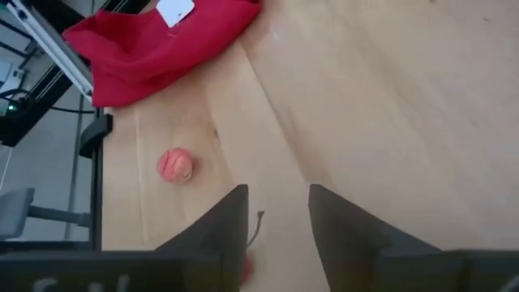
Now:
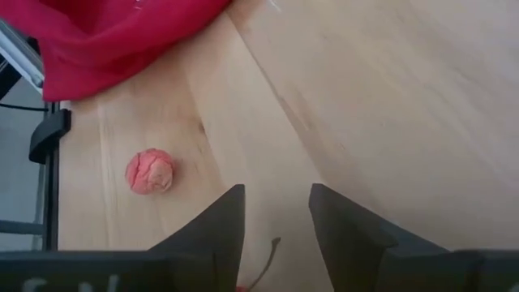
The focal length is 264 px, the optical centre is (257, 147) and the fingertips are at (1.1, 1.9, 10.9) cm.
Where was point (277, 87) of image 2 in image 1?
[273, 101]
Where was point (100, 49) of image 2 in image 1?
[141, 70]
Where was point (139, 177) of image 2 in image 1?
[168, 169]
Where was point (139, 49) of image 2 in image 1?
[171, 69]
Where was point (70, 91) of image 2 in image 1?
[113, 99]
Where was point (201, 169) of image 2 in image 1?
[214, 165]
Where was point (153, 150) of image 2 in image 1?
[178, 149]
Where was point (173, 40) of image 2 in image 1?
[198, 62]
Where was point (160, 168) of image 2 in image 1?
[183, 163]
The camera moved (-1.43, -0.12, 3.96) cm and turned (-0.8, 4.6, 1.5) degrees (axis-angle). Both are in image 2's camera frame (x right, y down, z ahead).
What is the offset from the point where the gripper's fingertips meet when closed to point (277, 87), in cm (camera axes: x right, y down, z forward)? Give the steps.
Same point in image 1: (273, 101)
Lens distortion: small
Corrected for the turn = (273, 101) rotated by (0.8, -4.6, -1.5) degrees = (251, 97)
Disparity in x = 251 - 277 = -26 px
Pixels from centre = 251 - 257 = -6 px
Depth = (focal length * move right - pixels from centre * move ahead) / disparity = (264 * (-1.43) - (-6) * 3.96) / (-26) = (-377.52 - (-23.76)) / (-26) = -353.76 / (-26) = 13.6 cm
Right of the camera = (x - centre x) * depth / focal length = (277 - 257) * 13.6 / 264 = 1.0 cm
Down from the camera = (y - centre y) * depth / focal length = (87 - 147) * 13.6 / 264 = -3.1 cm
From the fingertips = (right, down, depth) - fingertips = (1.0, -3.1, 13.6) - (1.1, 1.9, 10.9) = (-0.1, -5.0, 2.7) cm
Between the fingers? no
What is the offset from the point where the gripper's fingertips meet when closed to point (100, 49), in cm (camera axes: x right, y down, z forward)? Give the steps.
Same point in image 1: (141, 70)
Lens distortion: small
Corrected for the turn = (141, 70) rotated by (0.8, -4.6, -1.5) degrees = (112, 66)
Disparity in y = 66 - 49 = 17 px
Pixels from centre = 66 - 147 = -81 px
Depth = (focal length * move down - pixels from centre * move ahead) / disparity = (264 * (-0.12) - (-81) * 3.96) / 17 = (-31.68 - (-320.76)) / 17 = 289.08 / 17 = 17.0 cm
Right of the camera = (x - centre x) * depth / focal length = (100 - 257) * 17.0 / 264 = -10.1 cm
Down from the camera = (y - centre y) * depth / focal length = (49 - 147) * 17.0 / 264 = -6.3 cm
From the fingertips = (right, down, depth) - fingertips = (-10.1, -6.3, 17.0) - (1.1, 1.9, 10.9) = (-11.2, -8.2, 6.1) cm
Between the fingers? no
